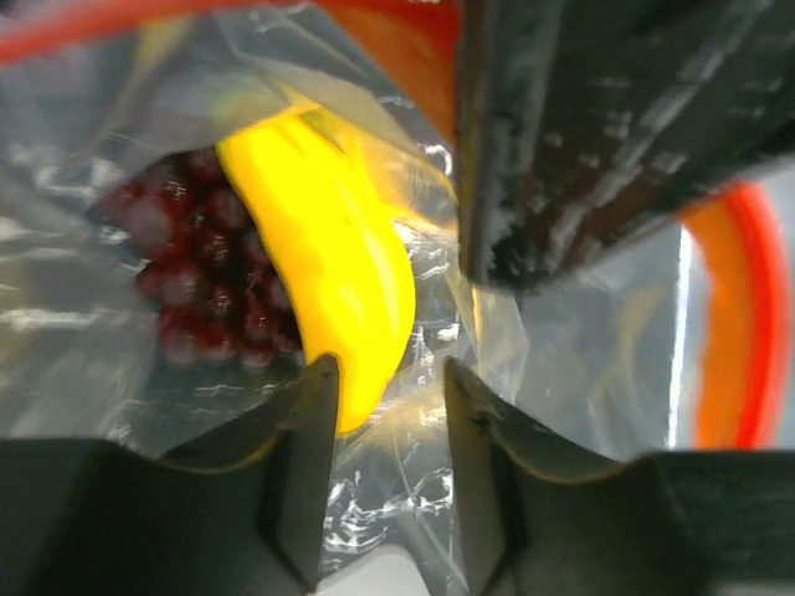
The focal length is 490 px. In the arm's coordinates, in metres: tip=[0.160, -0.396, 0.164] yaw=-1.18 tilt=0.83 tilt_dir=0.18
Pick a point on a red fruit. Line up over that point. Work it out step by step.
Red fruit: at (227, 210)
Where the gripper would land: (366, 341)
Error right in the image: about -0.056 m
Error up in the image: about 0.055 m
Image right, in the arm's axes = (cos(yaw), sin(yaw)) = (cos(-1.18), sin(-1.18)) = (0.381, -0.925)
Image up, in the arm's axes = (-sin(yaw), cos(yaw)) = (0.925, 0.381)
Move = error right * image right + error up * image up = -0.056 * (0.381, -0.925) + 0.055 * (0.925, 0.381) = (0.030, 0.073) m
New position = tip + move = (0.160, -0.396) + (0.030, 0.073) = (0.190, -0.323) m
Length of the move = sqrt(0.030^2 + 0.073^2) = 0.079 m
Already lined up (within 0.02 m)? 0.079 >= 0.02, so no
